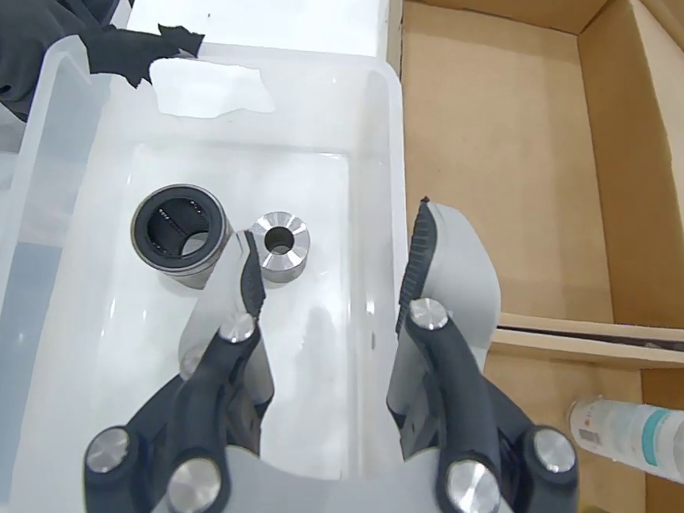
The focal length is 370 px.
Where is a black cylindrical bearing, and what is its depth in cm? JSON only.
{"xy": [181, 229], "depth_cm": 24.8}
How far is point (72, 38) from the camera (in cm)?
19.6
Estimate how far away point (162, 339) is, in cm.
25.5
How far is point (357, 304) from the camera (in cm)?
27.6
